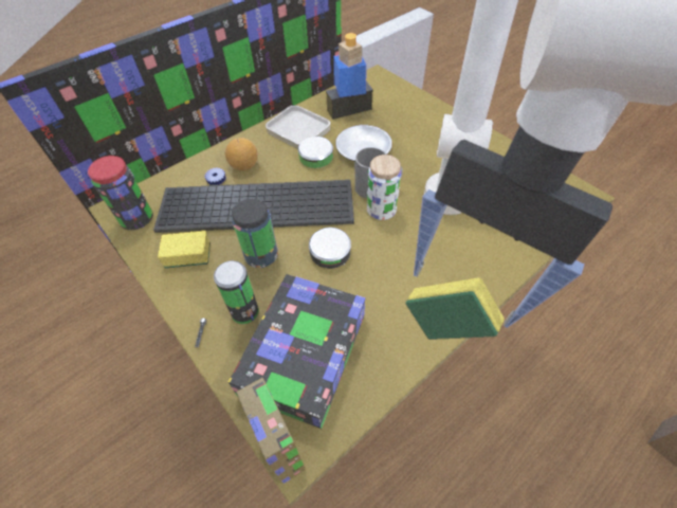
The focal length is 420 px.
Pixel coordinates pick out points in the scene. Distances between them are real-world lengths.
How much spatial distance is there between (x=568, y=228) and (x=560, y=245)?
18 mm

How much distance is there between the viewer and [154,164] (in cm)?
122.5

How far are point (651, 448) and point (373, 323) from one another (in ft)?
4.164

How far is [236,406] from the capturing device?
0.691 meters

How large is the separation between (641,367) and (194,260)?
164.2 cm

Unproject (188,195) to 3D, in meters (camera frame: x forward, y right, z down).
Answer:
(0.962, -0.342, -0.134)

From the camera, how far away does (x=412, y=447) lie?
1419 millimetres

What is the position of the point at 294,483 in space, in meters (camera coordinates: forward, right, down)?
(0.623, -0.065, 0.339)

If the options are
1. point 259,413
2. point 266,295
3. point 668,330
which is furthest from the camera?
point 668,330

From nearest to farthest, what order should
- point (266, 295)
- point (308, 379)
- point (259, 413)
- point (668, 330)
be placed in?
point (259, 413) < point (308, 379) < point (266, 295) < point (668, 330)

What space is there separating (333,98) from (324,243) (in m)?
0.461

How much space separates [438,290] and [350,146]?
2.208ft

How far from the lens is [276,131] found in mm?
1117

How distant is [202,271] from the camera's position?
2.805 ft

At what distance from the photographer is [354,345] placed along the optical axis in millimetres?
752

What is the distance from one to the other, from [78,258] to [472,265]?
71.21 inches

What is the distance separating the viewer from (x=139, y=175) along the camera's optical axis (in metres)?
1.212

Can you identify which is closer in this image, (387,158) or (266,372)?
(266,372)

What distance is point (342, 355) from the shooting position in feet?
2.201

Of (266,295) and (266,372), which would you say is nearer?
(266,372)

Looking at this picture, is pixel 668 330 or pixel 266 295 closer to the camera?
pixel 266 295

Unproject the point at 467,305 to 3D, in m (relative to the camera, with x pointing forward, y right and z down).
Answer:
(0.453, 0.138, 0.055)

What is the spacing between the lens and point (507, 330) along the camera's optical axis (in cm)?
166.8
